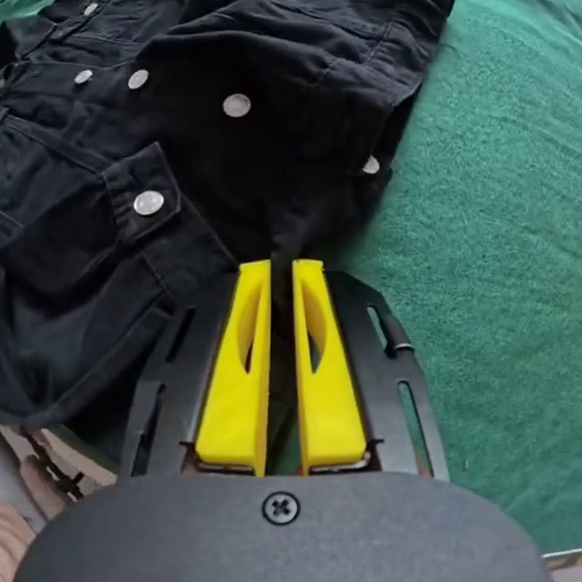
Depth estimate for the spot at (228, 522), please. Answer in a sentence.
The spot at (228, 522) appears at a camera distance of 4.4 centimeters.
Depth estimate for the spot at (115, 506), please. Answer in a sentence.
The spot at (115, 506) appears at a camera distance of 4.4 centimeters.
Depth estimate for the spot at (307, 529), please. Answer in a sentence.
The spot at (307, 529) appears at a camera distance of 4.4 centimeters.
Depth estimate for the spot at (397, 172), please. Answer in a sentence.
The spot at (397, 172) appears at a camera distance of 15.5 centimeters.
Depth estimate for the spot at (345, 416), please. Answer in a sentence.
The spot at (345, 416) appears at a camera distance of 6.9 centimeters.
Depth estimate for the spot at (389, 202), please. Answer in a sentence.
The spot at (389, 202) appears at a camera distance of 15.3 centimeters.
